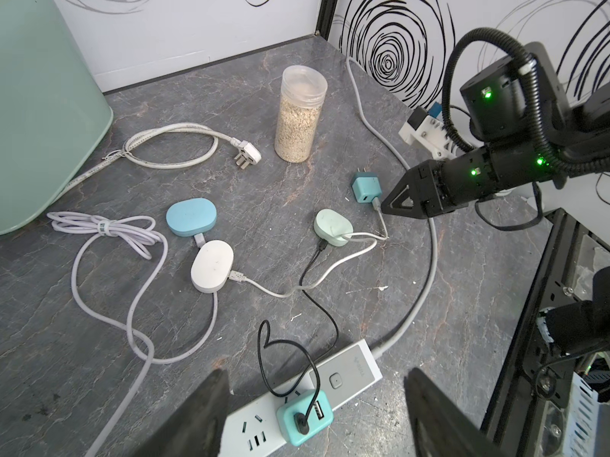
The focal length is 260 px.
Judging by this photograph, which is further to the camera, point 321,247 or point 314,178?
point 314,178

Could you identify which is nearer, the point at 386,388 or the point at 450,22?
the point at 386,388

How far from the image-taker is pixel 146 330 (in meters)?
0.287

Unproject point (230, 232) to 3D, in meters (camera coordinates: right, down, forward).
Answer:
(-0.103, 0.006, 0.363)

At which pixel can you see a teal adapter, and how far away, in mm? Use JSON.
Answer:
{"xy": [290, 417], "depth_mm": 212}

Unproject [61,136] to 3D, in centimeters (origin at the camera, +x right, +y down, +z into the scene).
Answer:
(-28.1, -10.0, 31.0)

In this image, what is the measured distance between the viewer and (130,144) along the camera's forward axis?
387mm

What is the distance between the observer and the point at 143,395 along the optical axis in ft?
0.851

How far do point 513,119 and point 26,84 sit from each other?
0.479 metres

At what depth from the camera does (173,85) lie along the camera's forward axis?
1.567 feet

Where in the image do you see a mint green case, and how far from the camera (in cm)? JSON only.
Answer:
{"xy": [332, 227], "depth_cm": 37.0}

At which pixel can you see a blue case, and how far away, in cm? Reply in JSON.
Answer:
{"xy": [191, 217], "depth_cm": 33.3}

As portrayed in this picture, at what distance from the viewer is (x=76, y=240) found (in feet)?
1.042

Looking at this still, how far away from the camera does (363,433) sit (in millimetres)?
277

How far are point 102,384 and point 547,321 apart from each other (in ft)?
1.879

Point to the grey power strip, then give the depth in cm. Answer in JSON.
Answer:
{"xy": [351, 370], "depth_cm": 27.7}

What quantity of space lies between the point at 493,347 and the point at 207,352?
1.271 feet

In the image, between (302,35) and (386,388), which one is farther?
(302,35)

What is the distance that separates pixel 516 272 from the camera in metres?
0.432

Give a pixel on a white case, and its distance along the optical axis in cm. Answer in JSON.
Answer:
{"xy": [212, 272], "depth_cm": 30.3}

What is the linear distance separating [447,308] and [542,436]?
17.0 centimetres

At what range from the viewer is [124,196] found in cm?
35.6
